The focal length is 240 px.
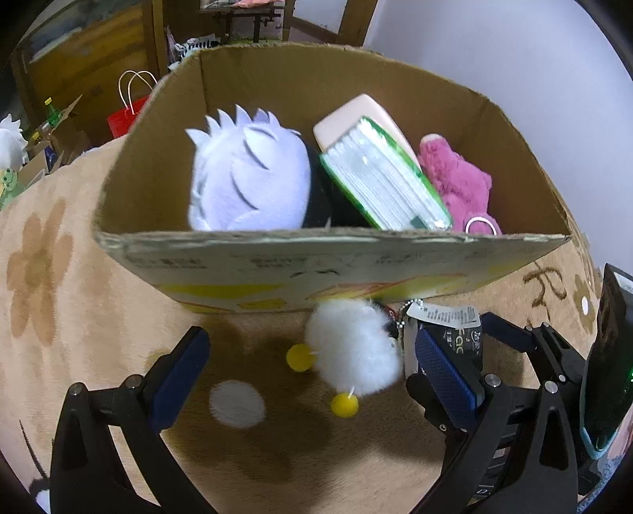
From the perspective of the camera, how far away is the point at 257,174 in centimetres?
7.6

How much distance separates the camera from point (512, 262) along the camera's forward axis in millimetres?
105

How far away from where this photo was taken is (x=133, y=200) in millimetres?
70

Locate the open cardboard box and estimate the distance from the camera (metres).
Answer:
(317, 253), 0.064 metres

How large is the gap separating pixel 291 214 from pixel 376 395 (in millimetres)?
131

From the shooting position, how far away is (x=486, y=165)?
0.168 meters

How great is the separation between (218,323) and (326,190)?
109 millimetres

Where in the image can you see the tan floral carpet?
(59, 316)

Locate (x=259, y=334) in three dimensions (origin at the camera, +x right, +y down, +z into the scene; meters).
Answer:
(-0.034, 0.048, 0.148)

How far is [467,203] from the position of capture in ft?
0.477

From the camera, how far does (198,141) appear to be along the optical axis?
0.246 ft

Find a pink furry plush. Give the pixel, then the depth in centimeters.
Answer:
(459, 182), 14.8 centimeters

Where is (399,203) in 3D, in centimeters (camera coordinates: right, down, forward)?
(3.1, -2.0, 8.3)

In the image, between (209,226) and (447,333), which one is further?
(447,333)

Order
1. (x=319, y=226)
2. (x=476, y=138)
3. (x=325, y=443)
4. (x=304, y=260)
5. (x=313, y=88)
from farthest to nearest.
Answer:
(x=476, y=138)
(x=313, y=88)
(x=325, y=443)
(x=319, y=226)
(x=304, y=260)

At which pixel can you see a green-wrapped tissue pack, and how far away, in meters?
[384,182], 0.082 meters

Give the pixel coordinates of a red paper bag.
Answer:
[124,117]

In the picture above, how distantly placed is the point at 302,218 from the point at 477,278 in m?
0.119

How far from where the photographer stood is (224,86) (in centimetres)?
13.1

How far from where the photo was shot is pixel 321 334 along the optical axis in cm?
11.4

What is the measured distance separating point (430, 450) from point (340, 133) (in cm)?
23.9

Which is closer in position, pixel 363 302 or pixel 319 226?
pixel 319 226

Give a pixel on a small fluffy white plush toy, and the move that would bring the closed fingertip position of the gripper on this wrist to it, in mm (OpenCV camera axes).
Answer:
[352,350], offset (18, 8, -24)
